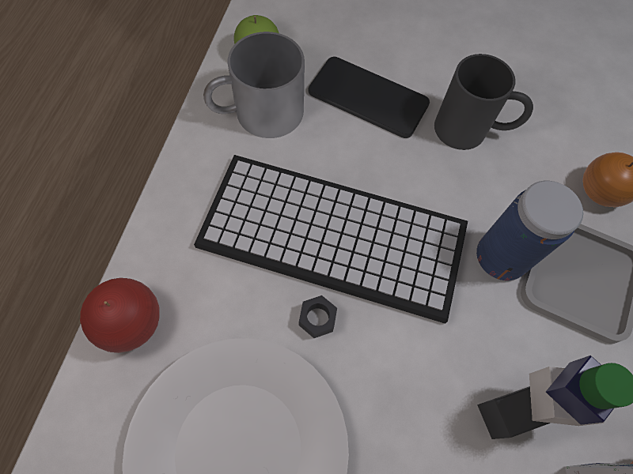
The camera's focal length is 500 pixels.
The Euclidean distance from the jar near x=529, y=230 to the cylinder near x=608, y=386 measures 15.7 centimetres.
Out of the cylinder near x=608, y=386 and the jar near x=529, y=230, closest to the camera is the cylinder.
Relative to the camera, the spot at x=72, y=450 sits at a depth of 49.4 centimetres.
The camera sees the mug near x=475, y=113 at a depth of 58.7 centimetres.
